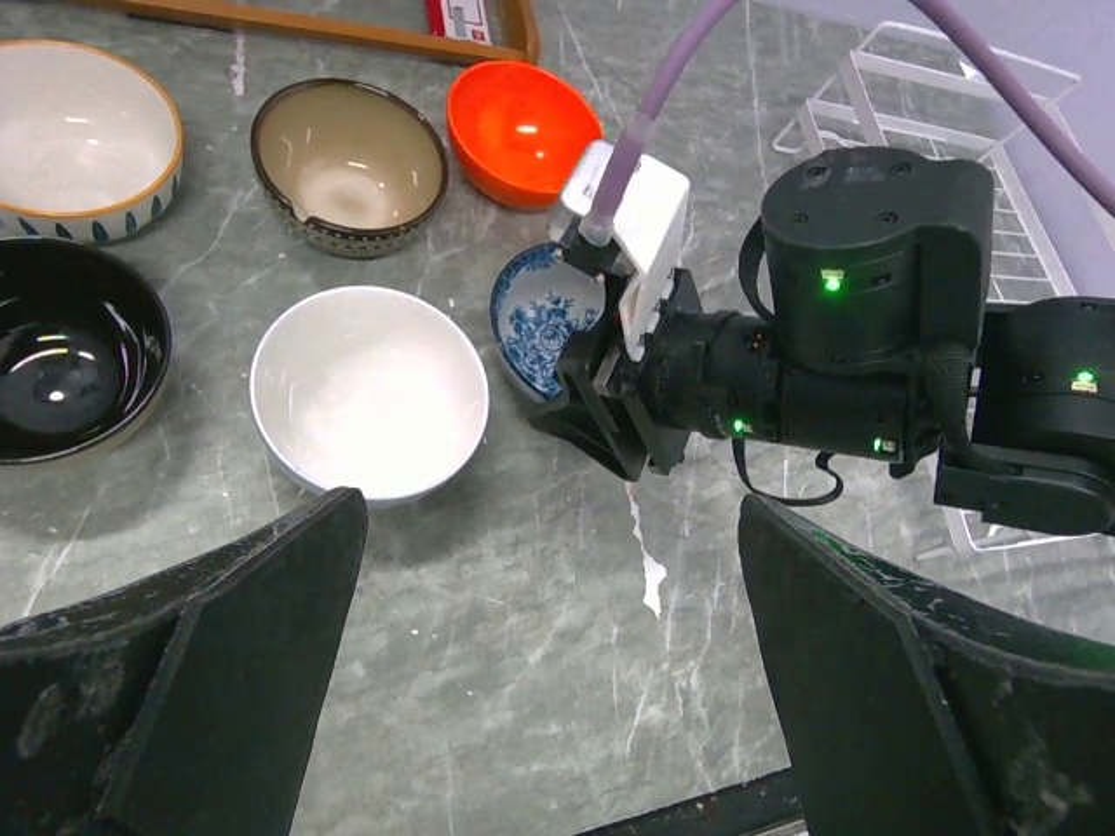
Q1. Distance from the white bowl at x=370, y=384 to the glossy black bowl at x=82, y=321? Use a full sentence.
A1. The segment joining the glossy black bowl at x=82, y=321 and the white bowl at x=370, y=384 has a length of 15 centimetres.

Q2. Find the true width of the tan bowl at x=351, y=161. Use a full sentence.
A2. In reality, the tan bowl at x=351, y=161 is 11 centimetres wide.

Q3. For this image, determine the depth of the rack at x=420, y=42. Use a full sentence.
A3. The distance from the camera to the rack at x=420, y=42 is 49 centimetres.

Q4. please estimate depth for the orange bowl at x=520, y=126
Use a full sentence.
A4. The range from the camera to the orange bowl at x=520, y=126 is 50 centimetres.

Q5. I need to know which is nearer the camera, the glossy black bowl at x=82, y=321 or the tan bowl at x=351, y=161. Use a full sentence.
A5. In the comparison between the glossy black bowl at x=82, y=321 and the tan bowl at x=351, y=161, the closer to the camera is the glossy black bowl.

